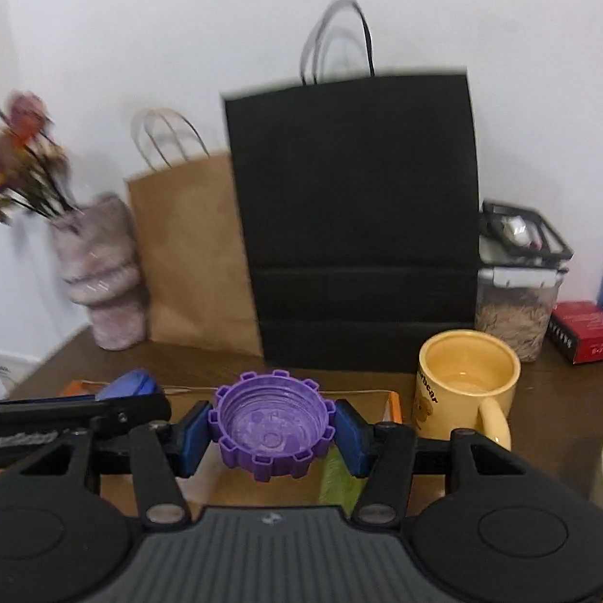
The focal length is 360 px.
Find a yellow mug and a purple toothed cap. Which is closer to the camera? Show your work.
Yellow mug: pixel (469, 373), depth ≈ 30.9 cm
Purple toothed cap: pixel (270, 423), depth ≈ 13.7 cm
Compare the depths: 13.7 < 30.9
Closer to the camera: purple toothed cap
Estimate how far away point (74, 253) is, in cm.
46.3
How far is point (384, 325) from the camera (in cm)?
37.8
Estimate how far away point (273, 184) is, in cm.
34.9
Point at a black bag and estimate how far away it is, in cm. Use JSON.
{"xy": [356, 179], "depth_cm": 31.7}
